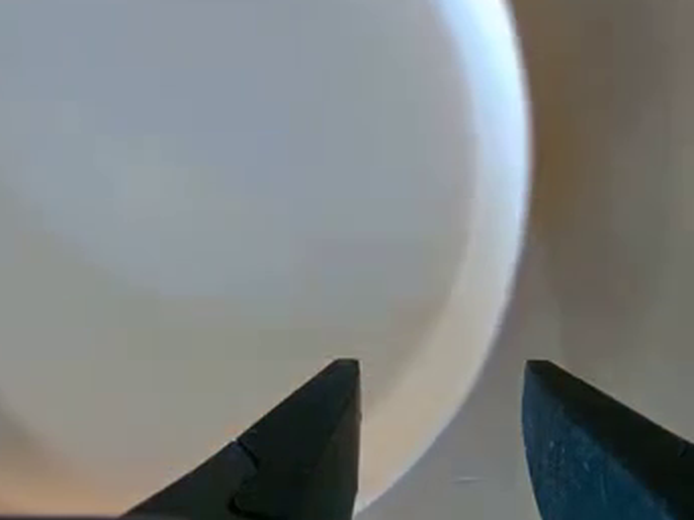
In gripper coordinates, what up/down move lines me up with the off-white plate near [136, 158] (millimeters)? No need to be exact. 28 up
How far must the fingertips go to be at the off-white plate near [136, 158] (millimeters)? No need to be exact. 100
